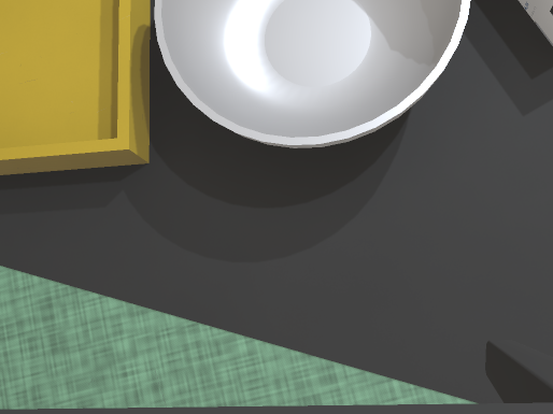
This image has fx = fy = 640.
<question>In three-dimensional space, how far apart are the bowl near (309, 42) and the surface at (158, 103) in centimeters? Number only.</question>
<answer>7.4</answer>
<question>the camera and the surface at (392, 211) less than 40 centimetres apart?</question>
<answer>yes</answer>
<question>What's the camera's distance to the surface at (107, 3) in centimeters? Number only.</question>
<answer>30.8</answer>
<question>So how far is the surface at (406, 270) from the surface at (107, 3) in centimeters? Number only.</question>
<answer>18.8</answer>
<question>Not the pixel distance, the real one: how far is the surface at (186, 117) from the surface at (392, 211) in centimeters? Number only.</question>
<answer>10.2</answer>
